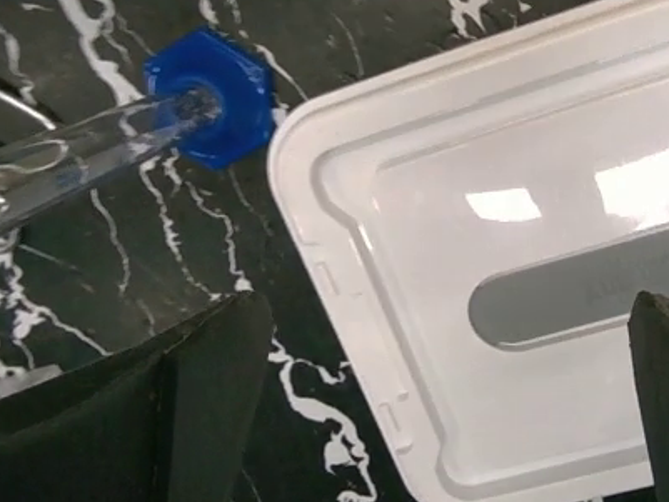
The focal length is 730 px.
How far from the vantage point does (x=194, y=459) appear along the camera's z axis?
11.9 centimetres

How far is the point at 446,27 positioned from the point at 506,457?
0.630ft

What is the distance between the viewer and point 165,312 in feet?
1.18

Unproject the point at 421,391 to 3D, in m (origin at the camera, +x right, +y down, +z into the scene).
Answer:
(0.040, 0.062, 0.325)

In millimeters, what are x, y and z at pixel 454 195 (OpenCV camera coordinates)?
(49, -22, 287)

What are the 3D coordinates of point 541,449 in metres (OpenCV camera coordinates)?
(0.094, 0.090, 0.320)

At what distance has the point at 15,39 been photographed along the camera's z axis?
12.84 inches

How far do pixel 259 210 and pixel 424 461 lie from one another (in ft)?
0.45

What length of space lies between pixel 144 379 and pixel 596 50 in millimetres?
213

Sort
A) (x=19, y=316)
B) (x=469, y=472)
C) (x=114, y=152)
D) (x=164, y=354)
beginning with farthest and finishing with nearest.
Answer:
(x=19, y=316) → (x=469, y=472) → (x=114, y=152) → (x=164, y=354)

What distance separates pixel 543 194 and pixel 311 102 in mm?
99

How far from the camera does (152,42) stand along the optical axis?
1.021 ft

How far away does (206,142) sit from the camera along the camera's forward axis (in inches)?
12.41

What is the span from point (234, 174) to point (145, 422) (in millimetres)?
229

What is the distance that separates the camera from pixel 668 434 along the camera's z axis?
11.2 cm

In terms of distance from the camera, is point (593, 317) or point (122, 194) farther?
point (122, 194)

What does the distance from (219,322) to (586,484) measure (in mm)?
251

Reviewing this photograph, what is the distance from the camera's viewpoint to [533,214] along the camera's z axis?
0.922 ft

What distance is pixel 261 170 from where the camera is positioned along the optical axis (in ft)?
1.05

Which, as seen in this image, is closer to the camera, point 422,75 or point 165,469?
point 165,469

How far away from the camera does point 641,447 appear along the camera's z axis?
30.7 centimetres

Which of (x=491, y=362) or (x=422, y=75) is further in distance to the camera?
(x=491, y=362)

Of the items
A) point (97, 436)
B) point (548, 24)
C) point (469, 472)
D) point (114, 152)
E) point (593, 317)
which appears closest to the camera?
point (97, 436)
